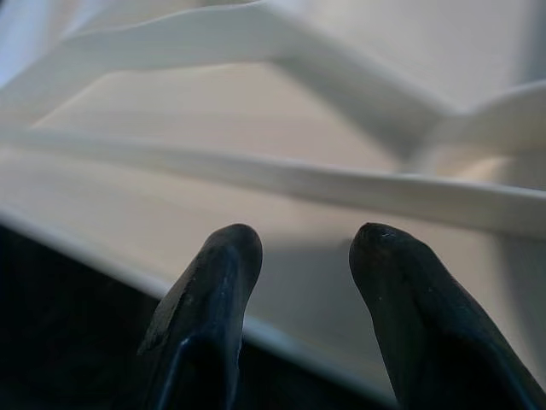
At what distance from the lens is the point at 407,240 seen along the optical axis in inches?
3.16

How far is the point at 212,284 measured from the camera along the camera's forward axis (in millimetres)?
69

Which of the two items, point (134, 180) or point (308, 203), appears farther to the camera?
point (134, 180)

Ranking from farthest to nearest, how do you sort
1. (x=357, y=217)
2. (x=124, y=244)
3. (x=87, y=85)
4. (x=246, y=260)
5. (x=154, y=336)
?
(x=87, y=85) → (x=124, y=244) → (x=357, y=217) → (x=246, y=260) → (x=154, y=336)

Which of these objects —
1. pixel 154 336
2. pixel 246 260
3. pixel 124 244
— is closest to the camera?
pixel 154 336

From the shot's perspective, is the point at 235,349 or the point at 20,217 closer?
the point at 235,349

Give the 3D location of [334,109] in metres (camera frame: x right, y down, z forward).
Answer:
(0.024, -0.038, 0.138)

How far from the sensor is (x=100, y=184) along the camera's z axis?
18.8cm

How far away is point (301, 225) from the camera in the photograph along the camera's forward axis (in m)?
0.127

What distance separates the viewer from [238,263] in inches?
3.10

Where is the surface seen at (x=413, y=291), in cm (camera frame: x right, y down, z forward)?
(2.6, 1.7, 6.6)

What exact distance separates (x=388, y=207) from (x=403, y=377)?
60mm

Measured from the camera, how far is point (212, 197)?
15.3cm

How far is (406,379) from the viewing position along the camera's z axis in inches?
2.66

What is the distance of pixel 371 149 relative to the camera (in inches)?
4.87

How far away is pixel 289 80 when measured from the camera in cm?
15.3

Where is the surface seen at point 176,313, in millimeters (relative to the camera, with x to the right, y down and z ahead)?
(-18, 20, 63)

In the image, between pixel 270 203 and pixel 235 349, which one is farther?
pixel 270 203

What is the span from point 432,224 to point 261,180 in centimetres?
6.4

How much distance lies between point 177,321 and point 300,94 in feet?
0.371

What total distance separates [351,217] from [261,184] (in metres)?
0.039

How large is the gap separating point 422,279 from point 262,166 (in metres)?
0.079
